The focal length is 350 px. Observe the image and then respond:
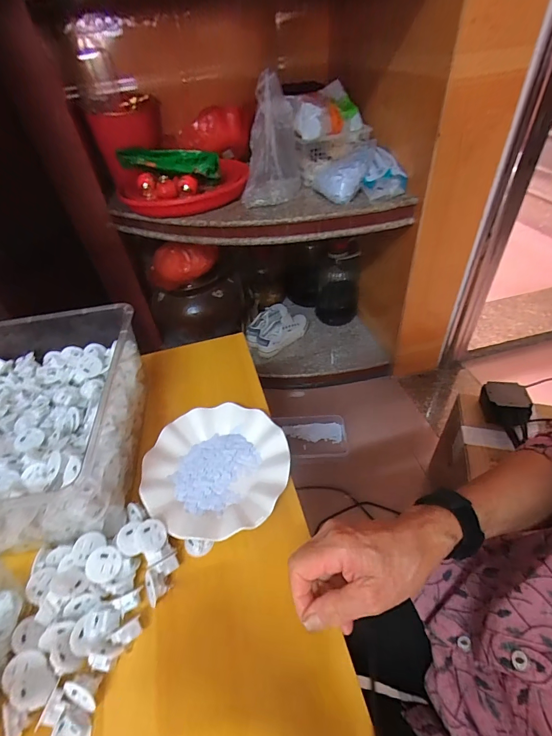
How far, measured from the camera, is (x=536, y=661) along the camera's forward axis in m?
0.259

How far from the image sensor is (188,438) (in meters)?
0.497

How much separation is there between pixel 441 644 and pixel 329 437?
0.742 meters

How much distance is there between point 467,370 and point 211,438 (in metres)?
1.086

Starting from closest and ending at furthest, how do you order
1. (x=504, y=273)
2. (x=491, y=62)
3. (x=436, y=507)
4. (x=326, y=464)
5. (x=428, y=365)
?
(x=436, y=507)
(x=491, y=62)
(x=326, y=464)
(x=428, y=365)
(x=504, y=273)

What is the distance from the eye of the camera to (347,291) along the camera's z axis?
129.4 cm

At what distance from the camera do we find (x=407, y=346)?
1.179 meters

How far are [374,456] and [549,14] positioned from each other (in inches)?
38.62

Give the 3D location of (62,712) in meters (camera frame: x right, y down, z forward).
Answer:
(-0.181, 0.293, 0.301)

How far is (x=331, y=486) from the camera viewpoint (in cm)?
98.5

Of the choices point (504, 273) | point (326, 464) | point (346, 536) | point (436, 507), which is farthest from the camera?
point (504, 273)

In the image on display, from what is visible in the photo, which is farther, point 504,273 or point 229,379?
point 504,273

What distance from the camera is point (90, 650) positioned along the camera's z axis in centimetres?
32.3

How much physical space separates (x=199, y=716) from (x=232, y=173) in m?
1.195

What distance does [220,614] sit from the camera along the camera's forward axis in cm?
35.1

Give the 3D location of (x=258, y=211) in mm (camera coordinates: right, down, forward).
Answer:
(-43, -388, 882)

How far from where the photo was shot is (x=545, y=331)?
126.8 centimetres

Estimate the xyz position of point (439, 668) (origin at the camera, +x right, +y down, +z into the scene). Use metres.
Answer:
(0.153, 0.281, 0.332)

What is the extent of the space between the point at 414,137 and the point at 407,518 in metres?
0.989

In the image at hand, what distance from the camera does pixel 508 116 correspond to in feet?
2.379

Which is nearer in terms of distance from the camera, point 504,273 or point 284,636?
point 284,636

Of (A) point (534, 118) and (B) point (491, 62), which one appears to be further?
(A) point (534, 118)

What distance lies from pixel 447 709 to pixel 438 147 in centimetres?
86.3
